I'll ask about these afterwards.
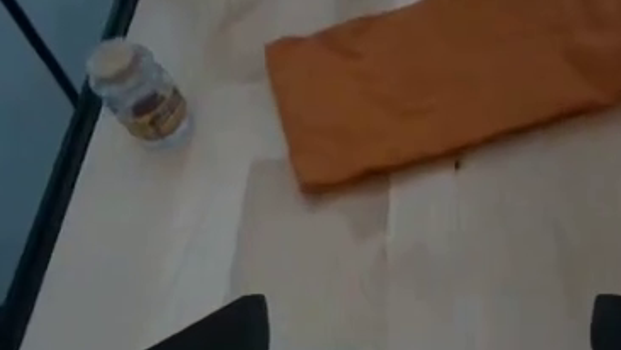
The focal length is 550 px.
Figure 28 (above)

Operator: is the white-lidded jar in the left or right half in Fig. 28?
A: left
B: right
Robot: A: left
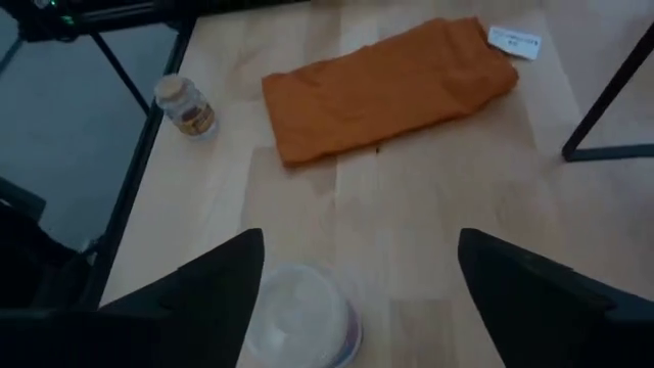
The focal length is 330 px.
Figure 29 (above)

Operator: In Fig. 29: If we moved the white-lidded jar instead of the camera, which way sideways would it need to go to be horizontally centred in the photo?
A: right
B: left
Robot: A: right
